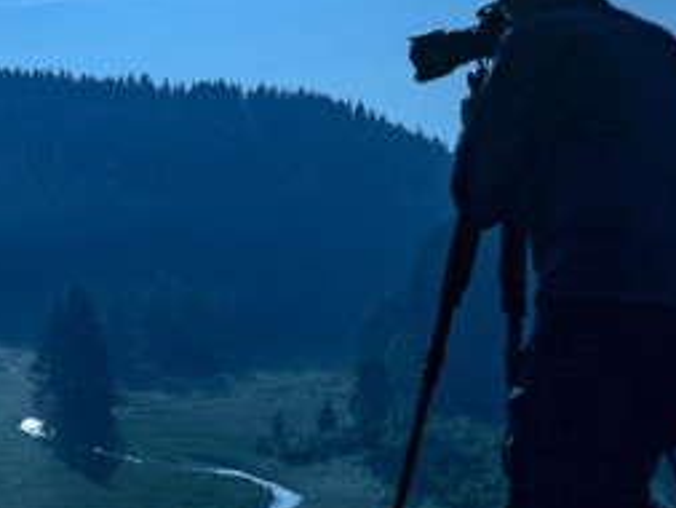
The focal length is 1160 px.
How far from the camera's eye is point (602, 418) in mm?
6172

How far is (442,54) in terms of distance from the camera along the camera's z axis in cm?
747

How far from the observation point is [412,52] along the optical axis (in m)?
7.50

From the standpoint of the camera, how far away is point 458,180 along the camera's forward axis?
658cm

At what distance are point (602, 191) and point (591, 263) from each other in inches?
15.4

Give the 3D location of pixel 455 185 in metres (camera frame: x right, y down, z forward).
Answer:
(0.69, -0.40, 6.92)

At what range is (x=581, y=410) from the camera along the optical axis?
6.20 metres

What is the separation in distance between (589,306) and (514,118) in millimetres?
1090

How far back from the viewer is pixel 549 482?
6.27 m

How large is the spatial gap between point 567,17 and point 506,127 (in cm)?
68

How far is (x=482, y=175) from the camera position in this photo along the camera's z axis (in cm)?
647

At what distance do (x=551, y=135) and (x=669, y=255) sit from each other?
0.90 meters

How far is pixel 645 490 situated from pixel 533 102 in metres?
2.35

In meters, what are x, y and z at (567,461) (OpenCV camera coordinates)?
(1.22, 1.11, 6.20)

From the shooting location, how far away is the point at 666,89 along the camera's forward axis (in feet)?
21.0

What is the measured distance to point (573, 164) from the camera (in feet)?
20.6

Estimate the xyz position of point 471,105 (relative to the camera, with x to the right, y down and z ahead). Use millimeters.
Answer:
(768, -854, 6793)
